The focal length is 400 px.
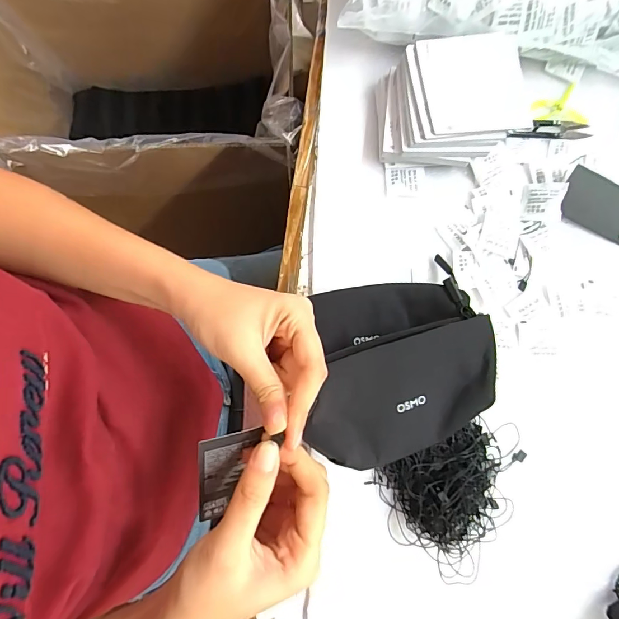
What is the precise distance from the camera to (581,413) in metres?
0.39

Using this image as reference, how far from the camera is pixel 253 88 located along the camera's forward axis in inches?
43.20

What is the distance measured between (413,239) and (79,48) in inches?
36.16

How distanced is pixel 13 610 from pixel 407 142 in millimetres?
449

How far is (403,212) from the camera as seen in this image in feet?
1.40

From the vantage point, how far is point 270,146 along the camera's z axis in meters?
0.62

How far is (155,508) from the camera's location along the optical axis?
288 mm

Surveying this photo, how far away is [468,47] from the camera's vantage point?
414 mm

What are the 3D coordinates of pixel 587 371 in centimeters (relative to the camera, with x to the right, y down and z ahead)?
(27.6, 6.2, 39.4)

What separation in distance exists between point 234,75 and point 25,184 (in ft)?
2.97

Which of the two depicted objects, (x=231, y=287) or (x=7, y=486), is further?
(x=231, y=287)

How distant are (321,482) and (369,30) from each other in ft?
1.46

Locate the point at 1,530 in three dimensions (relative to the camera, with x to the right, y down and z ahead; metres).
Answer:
(-0.146, 0.105, 0.189)

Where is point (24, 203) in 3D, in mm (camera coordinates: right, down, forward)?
(-210, -78, 294)

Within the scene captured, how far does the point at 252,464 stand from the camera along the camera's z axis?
0.22 metres

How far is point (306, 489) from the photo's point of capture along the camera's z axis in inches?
8.86

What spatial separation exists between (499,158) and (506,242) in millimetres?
100

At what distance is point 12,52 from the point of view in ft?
2.54

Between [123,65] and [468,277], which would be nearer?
[468,277]

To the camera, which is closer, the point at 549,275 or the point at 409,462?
the point at 409,462

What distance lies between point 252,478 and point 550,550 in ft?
1.04

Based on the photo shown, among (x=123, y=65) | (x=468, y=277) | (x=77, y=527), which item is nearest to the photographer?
(x=77, y=527)

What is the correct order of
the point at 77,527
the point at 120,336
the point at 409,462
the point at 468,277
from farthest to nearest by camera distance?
the point at 468,277
the point at 409,462
the point at 120,336
the point at 77,527
